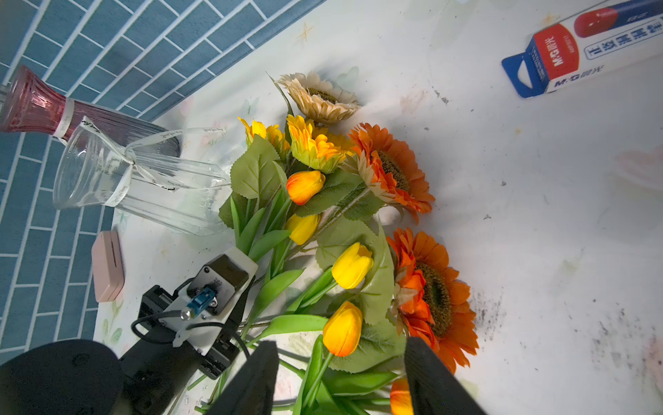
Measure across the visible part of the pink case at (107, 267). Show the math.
Actual span ≈ 16.0 cm
Opposite edges: (103, 231), (111, 300)
Span in the image = √((111 − 103)² + (300 − 231)²) = 69 px
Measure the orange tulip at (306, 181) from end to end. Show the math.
Actual span ≈ 4.2 cm
Opposite edges: (290, 196), (319, 171)
Span in the image = √((319 − 290)² + (196 − 171)²) = 38 px
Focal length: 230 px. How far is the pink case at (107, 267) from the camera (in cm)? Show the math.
Distance = focal length × actual span / span in the image = 230 × 16.0 / 69 = 53.3 cm
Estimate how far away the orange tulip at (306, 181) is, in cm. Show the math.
Distance = focal length × actual span / span in the image = 230 × 4.2 / 38 = 25.4 cm
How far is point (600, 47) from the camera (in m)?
0.185
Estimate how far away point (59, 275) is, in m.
0.567
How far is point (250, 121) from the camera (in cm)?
41.1
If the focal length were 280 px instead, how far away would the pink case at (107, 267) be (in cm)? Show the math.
Distance = focal length × actual span / span in the image = 280 × 16.0 / 69 = 64.9 cm
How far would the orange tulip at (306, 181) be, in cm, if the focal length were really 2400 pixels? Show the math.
Distance = focal length × actual span / span in the image = 2400 × 4.2 / 38 = 265.3 cm
